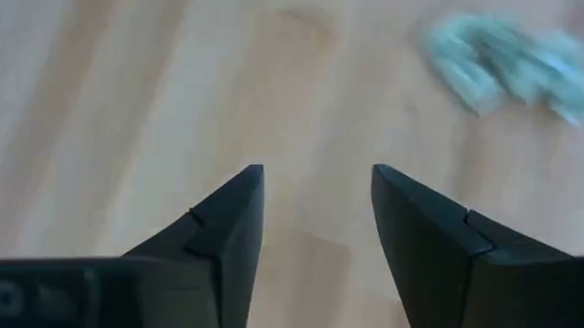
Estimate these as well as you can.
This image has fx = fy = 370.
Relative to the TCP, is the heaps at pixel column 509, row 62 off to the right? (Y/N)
Y
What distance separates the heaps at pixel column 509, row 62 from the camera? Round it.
around 0.22 m
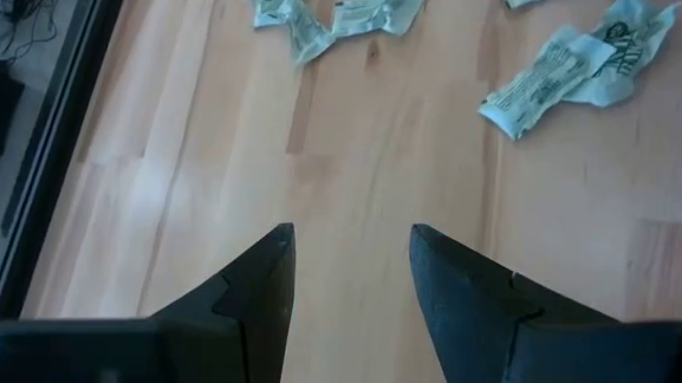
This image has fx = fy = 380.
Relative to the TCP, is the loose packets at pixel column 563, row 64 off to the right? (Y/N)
Y
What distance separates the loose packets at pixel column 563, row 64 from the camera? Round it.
around 0.18 m
